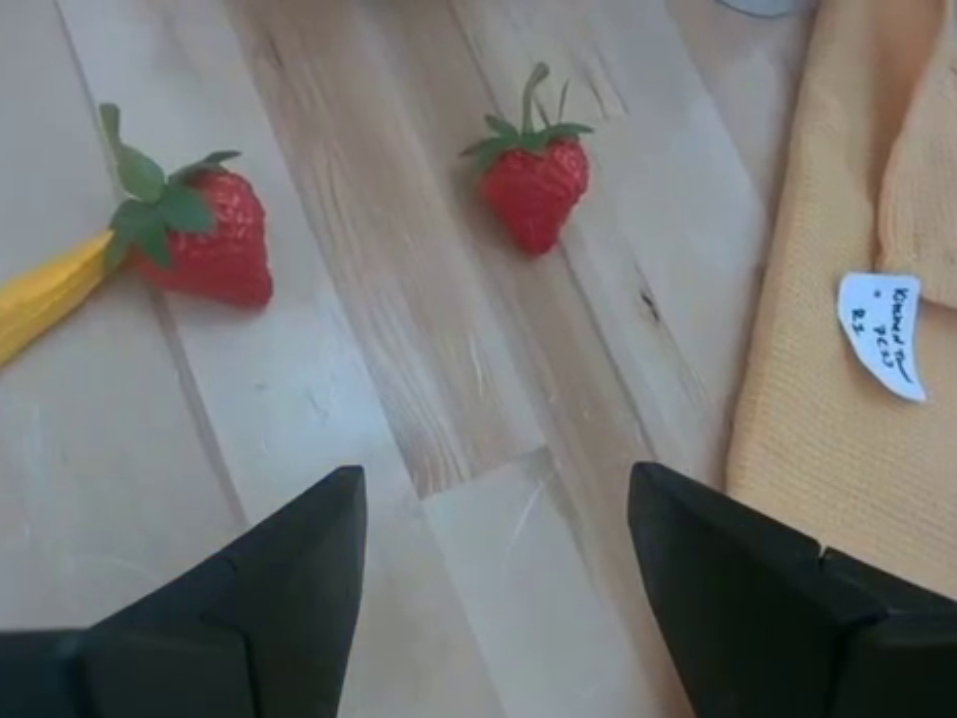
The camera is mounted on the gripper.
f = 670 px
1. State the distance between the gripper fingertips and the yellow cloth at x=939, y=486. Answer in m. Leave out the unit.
0.214
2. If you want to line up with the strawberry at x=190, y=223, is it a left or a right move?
left
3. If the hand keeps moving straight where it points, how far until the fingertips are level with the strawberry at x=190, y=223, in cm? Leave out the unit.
5.4
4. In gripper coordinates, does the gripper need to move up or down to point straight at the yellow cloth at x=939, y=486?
down
